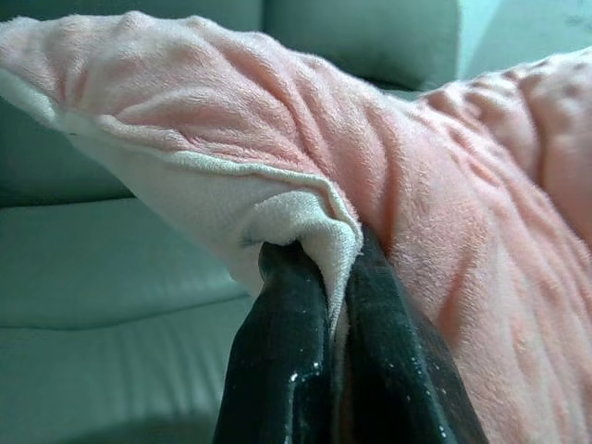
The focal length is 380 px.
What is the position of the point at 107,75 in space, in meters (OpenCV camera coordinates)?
(-0.062, -0.048, 0.121)

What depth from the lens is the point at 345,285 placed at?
71 mm

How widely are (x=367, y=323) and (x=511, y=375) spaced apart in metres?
0.046

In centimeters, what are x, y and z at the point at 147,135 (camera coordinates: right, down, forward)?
(-4.4, -2.5, 10.7)

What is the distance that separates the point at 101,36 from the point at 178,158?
0.227 feet

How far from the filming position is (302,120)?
0.348 ft

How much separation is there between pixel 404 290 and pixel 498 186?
0.094 meters

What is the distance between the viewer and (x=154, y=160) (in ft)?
0.357

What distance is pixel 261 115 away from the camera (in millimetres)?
105

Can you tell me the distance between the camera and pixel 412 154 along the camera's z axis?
104 mm

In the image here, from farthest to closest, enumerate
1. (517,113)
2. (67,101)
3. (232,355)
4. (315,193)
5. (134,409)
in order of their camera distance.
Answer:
(134,409) → (517,113) → (67,101) → (315,193) → (232,355)

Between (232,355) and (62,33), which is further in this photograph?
(62,33)

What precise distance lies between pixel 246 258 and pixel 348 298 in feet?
0.131

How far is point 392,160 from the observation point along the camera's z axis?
103mm

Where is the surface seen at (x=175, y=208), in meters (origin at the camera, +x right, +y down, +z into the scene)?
(-0.037, -0.004, 0.111)

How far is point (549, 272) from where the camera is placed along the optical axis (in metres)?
0.123

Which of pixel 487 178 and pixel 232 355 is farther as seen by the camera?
pixel 487 178

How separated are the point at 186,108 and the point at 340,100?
4.5 cm

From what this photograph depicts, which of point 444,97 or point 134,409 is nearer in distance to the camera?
point 444,97

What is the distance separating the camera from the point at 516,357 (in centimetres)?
8.8

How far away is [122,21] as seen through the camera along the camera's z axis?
0.450 feet

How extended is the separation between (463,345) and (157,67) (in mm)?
116

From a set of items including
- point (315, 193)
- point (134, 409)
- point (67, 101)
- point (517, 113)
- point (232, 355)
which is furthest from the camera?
point (134, 409)
